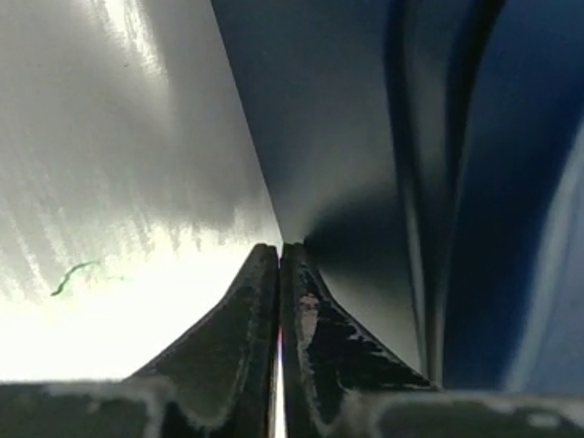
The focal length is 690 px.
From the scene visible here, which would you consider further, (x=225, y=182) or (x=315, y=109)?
(x=225, y=182)

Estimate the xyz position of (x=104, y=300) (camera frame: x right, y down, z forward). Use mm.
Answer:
(-38, 16, 141)

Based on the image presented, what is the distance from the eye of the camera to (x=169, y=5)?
4.20 inches

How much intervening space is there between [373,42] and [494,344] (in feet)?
0.16

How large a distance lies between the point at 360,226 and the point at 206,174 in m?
0.03

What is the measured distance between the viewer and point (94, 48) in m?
0.10

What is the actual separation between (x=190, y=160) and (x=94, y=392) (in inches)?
3.84

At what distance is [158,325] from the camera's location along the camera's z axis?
15.6cm

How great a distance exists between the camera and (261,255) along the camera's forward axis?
0.13 metres

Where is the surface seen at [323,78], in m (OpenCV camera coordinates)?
(0.005, -0.022, 0.106)

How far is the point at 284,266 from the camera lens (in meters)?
0.12

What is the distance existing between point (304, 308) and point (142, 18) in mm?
51

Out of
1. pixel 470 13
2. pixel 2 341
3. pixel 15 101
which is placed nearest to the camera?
pixel 470 13

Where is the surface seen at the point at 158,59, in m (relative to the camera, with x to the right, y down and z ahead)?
(-0.022, -0.026, 0.112)

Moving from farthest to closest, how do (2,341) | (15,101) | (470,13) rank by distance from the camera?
(2,341) > (15,101) > (470,13)

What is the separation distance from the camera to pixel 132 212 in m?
0.13

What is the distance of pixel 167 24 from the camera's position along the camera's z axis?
0.11 metres

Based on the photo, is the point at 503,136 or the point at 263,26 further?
the point at 263,26

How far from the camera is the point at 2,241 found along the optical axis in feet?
0.39

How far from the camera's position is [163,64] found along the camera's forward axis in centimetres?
11.3

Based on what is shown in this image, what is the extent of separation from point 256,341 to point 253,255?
3.9 centimetres

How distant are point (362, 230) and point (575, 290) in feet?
0.12
